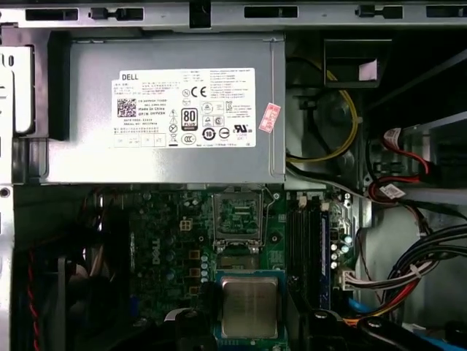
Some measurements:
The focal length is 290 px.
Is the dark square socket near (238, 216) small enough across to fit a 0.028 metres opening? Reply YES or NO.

NO.

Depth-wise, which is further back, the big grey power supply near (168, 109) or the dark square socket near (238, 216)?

The dark square socket.

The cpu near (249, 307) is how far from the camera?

Around 15.0 centimetres.

